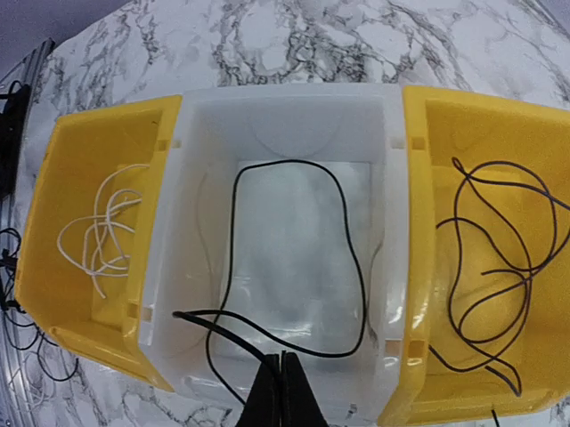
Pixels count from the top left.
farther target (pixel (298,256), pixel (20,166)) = Pixel (20,166)
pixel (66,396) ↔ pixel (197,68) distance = 348 millimetres
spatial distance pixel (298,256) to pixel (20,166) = 382 millimetres
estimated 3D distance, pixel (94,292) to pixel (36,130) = 264 millimetres
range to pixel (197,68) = 272 millimetres
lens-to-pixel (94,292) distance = 226 millimetres
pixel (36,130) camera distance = 318 millimetres
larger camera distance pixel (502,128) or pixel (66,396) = Pixel (66,396)
